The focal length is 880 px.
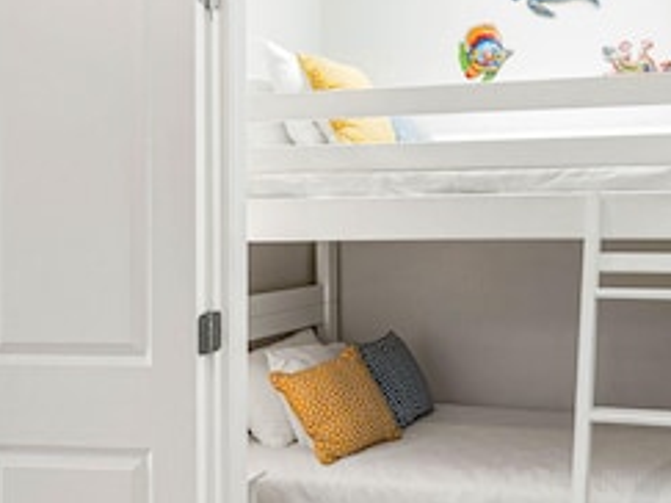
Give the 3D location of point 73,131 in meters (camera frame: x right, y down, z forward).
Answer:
(-0.56, -0.26, 2.10)

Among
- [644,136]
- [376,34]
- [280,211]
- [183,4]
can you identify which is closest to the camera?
[183,4]

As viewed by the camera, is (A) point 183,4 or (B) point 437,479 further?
(B) point 437,479

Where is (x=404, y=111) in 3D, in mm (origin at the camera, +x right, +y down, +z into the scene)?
(217, -419, 2667)

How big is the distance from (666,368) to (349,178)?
1.76 meters

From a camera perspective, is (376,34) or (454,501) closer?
(454,501)

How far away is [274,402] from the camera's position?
340 centimetres

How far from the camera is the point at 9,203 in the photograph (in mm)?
2153

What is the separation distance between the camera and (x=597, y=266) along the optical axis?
2086mm

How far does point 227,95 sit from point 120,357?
631mm

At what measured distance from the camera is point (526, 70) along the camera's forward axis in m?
4.05

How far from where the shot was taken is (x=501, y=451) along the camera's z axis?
302 centimetres

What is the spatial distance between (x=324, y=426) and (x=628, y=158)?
1411 mm

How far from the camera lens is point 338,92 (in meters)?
2.76

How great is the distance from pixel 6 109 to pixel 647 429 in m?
2.35

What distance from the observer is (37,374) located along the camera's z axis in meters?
2.13

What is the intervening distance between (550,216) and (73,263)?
4.21 feet

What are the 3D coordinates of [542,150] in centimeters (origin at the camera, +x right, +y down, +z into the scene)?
(62, -30, 257)

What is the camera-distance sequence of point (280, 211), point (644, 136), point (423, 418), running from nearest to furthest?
point (644, 136) → point (280, 211) → point (423, 418)

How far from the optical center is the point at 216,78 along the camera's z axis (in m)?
2.07

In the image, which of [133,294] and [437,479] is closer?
[133,294]

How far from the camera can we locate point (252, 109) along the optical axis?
2.81 metres

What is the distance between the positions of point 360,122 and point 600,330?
1442 millimetres
